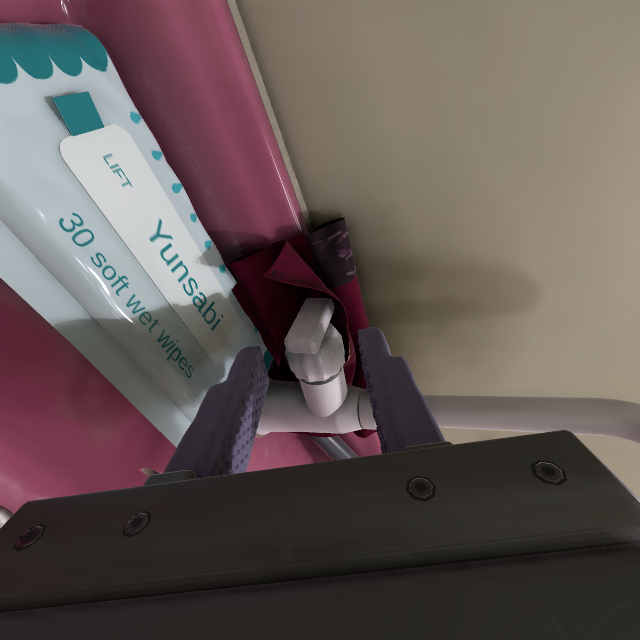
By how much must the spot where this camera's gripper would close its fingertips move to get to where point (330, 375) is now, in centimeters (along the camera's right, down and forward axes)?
(0.9, 1.1, 0.9)

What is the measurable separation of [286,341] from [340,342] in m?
0.028

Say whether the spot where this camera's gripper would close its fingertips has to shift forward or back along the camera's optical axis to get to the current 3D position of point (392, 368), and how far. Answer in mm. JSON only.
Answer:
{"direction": "back", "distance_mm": 41}

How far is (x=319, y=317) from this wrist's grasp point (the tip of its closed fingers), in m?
0.019

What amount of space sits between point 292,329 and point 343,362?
0.033 meters

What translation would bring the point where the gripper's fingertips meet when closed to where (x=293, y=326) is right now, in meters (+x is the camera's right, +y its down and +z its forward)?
(-0.009, -0.014, 0.002)

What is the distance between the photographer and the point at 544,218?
0.489 ft

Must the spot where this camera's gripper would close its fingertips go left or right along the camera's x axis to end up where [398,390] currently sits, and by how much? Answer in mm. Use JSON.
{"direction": "right", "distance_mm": 28}

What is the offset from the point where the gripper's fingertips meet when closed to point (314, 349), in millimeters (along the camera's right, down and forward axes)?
(1, -4, -7)

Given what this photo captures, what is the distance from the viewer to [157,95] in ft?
0.449

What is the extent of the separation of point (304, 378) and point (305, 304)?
0.124ft

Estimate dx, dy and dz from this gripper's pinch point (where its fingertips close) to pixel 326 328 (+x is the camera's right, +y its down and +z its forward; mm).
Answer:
(7, -13, 6)

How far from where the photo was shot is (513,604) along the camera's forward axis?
38mm

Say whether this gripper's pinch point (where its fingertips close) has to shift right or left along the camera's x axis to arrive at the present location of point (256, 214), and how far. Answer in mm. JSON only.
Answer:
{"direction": "left", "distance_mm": 29}

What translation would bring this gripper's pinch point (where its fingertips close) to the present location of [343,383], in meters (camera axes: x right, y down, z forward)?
(0.016, 0.018, 0.023)

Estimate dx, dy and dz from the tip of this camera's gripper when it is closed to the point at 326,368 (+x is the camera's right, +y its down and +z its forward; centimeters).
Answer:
(0.7, 0.7, 0.4)

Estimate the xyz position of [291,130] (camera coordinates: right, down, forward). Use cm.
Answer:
(-1.4, -9.1, 15.5)

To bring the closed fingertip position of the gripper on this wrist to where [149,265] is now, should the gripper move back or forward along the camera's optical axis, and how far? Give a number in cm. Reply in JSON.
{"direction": "back", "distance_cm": 2.6}

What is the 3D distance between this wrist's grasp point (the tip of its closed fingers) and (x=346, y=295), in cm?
4.6

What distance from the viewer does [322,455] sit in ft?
0.946
